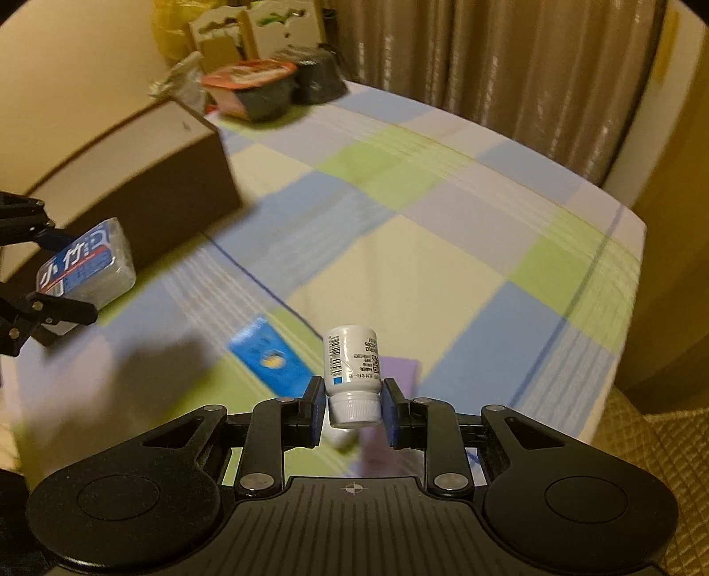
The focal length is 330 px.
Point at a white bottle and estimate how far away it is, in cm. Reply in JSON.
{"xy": [352, 372], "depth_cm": 14.0}
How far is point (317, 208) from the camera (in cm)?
38.7
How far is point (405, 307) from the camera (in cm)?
30.8
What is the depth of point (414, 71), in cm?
132.0
